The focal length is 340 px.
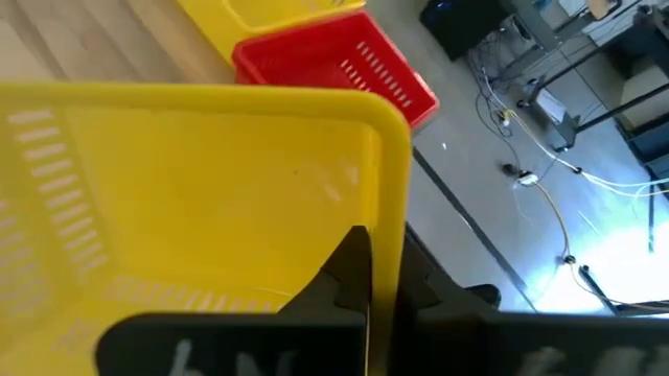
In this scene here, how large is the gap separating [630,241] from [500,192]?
5.615 ft

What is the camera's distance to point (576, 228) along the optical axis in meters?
2.530

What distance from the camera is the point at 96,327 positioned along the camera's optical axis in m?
0.149

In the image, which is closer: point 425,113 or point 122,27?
point 425,113

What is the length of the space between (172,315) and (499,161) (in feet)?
8.640

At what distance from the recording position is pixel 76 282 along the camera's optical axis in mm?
161

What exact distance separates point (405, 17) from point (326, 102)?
279.2cm

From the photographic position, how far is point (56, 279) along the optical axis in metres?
0.153

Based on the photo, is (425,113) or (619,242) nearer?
(425,113)

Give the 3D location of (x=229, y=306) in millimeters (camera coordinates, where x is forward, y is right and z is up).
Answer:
(163, -50, -59)

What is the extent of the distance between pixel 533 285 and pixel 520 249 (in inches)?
8.81

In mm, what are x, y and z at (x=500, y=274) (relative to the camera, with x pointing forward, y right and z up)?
(1913, 965, -512)

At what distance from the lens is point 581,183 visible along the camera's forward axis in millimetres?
2897

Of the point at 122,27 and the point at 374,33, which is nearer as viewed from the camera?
the point at 374,33

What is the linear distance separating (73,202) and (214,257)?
0.228 ft

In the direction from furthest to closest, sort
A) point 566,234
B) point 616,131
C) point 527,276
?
point 616,131
point 566,234
point 527,276

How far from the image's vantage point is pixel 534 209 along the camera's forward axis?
2.363 metres

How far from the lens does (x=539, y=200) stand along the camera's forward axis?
244.9 cm

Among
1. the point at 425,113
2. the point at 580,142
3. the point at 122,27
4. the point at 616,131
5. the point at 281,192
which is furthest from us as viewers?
the point at 616,131

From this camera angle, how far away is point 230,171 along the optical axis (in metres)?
0.159

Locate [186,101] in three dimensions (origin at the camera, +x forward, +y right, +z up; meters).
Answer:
(0.088, -0.038, 0.022)

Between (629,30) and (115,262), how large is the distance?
3376mm

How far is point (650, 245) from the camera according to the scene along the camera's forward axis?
10.126 ft
